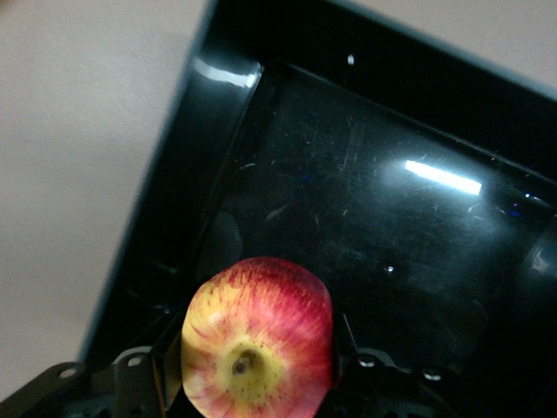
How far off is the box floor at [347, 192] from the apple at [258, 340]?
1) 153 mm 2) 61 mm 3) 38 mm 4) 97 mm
1)
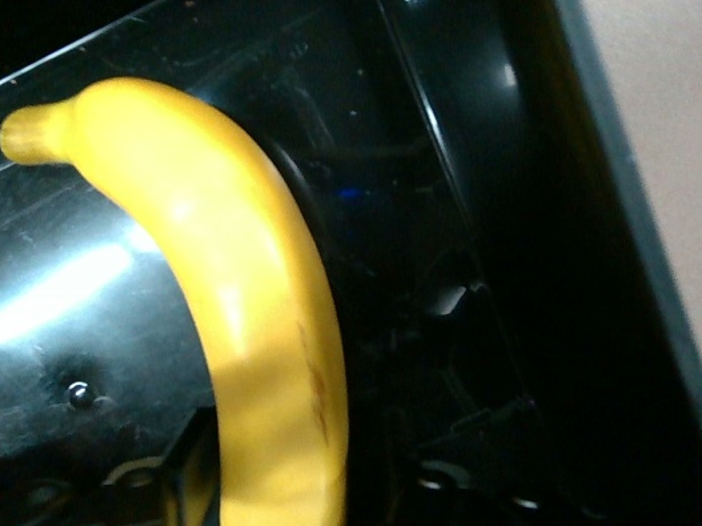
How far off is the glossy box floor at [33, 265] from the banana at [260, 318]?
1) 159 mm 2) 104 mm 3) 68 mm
2)
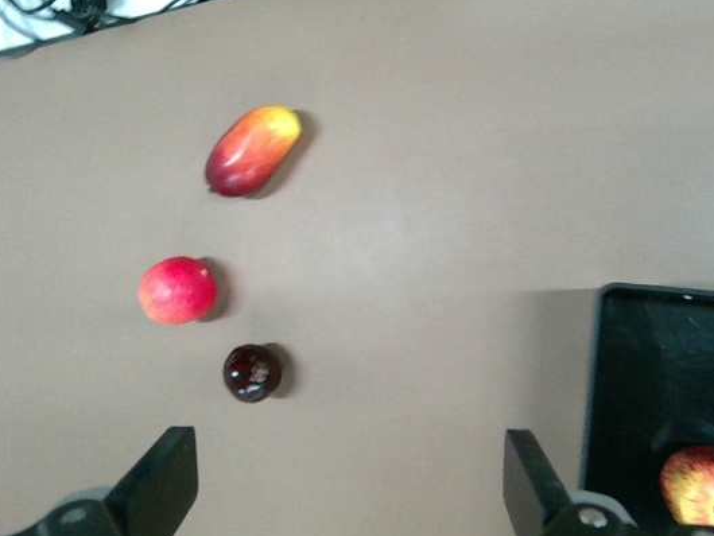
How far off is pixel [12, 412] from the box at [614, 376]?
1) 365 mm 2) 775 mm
2)
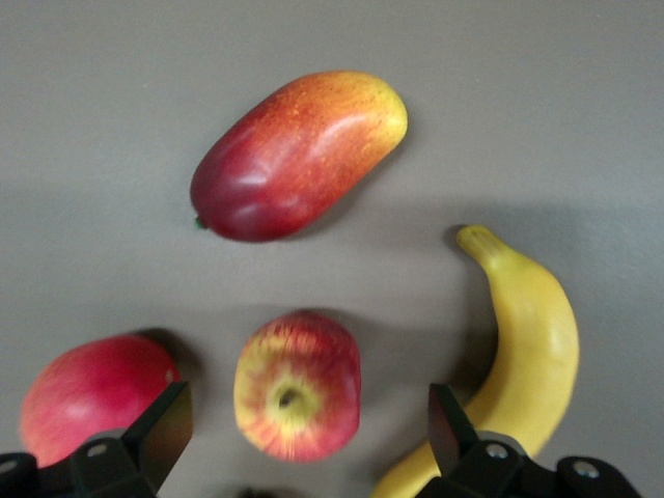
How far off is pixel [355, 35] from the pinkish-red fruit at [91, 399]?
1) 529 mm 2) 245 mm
2)
